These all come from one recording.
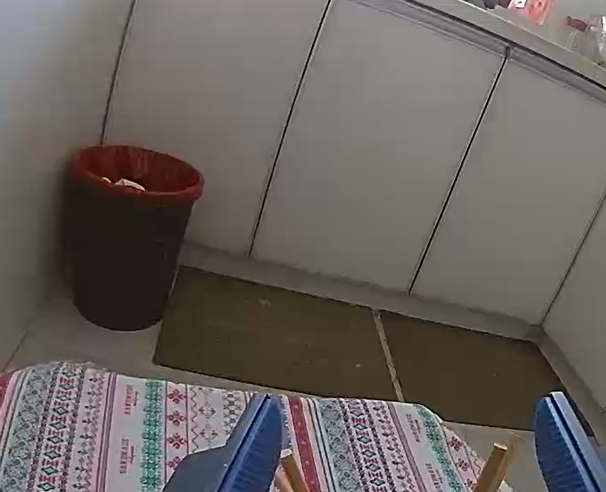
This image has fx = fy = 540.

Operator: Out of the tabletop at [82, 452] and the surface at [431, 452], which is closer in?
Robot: tabletop at [82, 452]
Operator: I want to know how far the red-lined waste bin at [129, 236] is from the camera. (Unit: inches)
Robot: 35.9
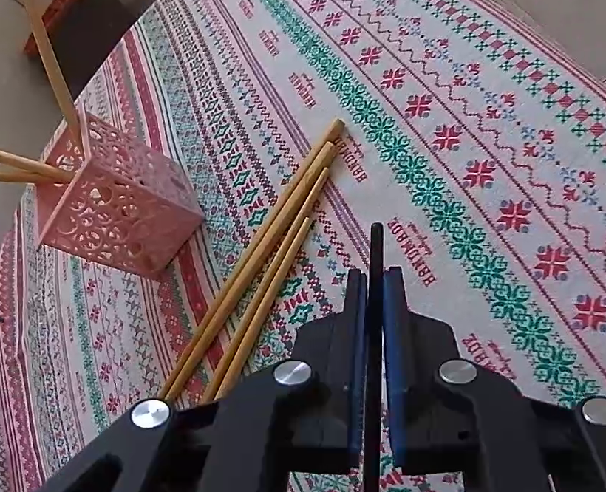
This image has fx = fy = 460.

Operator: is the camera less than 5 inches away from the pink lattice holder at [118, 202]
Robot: No
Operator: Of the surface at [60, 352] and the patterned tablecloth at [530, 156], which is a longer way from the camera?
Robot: surface at [60, 352]
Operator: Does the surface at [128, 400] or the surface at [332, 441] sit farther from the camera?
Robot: surface at [128, 400]
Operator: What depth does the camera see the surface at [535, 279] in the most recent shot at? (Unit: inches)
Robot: 6.9
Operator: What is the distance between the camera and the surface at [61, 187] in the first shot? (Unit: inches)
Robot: 36.9
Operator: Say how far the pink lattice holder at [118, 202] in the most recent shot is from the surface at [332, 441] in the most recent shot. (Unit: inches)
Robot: 9.3
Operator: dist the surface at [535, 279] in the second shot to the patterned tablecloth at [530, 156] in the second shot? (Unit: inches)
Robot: 2.3
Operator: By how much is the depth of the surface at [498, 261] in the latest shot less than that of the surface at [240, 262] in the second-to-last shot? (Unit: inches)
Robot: 42.3
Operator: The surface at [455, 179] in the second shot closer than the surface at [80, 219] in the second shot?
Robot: Yes
